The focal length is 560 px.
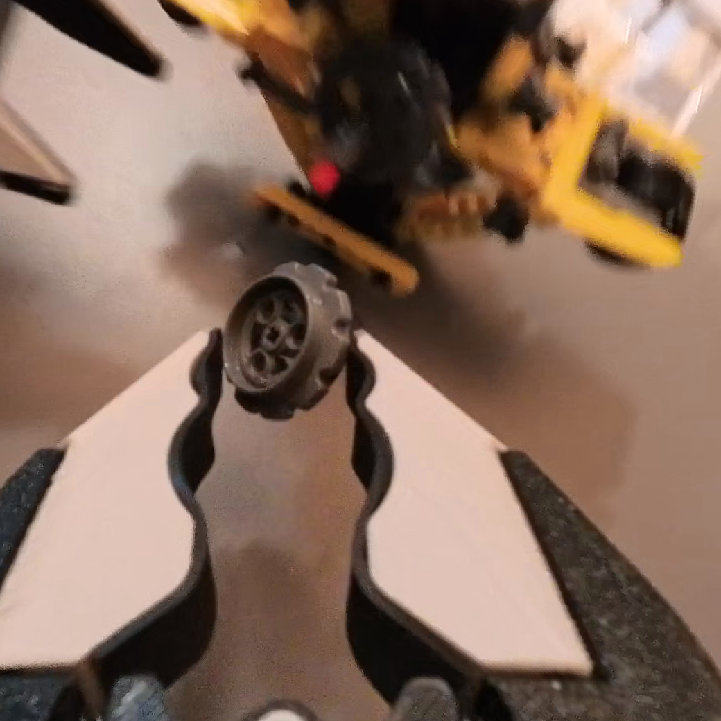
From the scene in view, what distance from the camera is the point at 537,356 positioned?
250 mm

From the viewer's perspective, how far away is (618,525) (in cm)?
22.5

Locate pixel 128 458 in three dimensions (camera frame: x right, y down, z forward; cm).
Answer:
(-3.8, 1.6, 8.7)

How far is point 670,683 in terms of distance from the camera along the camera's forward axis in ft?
0.210

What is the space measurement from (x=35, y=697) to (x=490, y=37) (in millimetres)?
180

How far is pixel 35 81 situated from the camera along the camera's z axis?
0.770 ft

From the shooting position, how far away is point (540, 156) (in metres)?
0.193

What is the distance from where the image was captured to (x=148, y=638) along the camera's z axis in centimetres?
6.2

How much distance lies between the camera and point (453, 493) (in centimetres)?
8.7

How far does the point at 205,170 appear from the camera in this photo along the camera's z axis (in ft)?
0.792

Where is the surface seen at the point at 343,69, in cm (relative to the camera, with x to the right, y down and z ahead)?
(-0.6, -7.4, 14.8)

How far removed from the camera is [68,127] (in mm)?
230

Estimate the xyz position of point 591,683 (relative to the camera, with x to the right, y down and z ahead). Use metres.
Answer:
(0.025, 0.036, 0.063)

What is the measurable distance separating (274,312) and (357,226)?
0.332 ft
